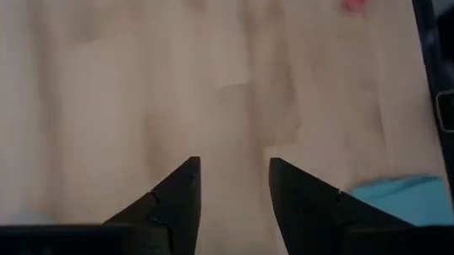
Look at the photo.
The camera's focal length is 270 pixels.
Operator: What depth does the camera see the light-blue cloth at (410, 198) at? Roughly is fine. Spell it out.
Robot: Two hundred ninety-six millimetres
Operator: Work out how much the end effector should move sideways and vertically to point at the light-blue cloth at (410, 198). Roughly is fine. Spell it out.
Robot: Right by two hundred eight millimetres and down by one hundred twenty-one millimetres
